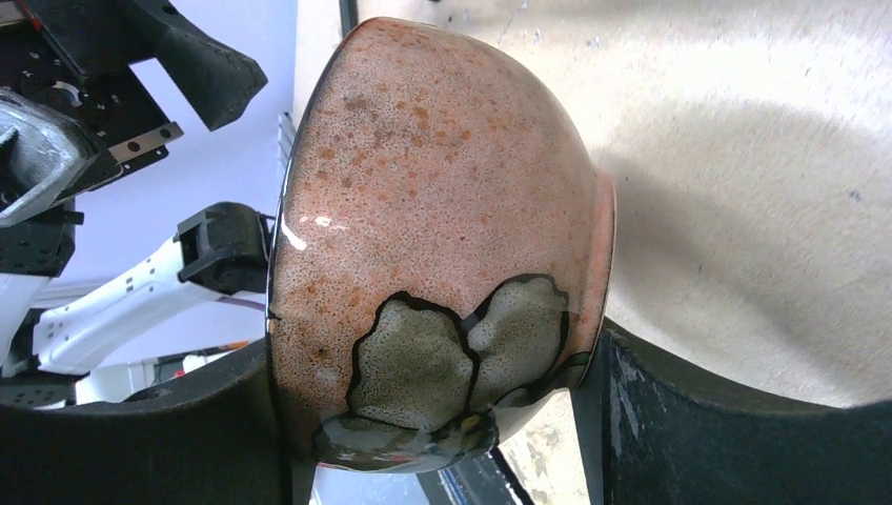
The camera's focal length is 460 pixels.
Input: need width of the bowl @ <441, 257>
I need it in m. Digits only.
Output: 0.071
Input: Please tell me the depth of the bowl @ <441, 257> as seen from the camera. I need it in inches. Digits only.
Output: 3.3
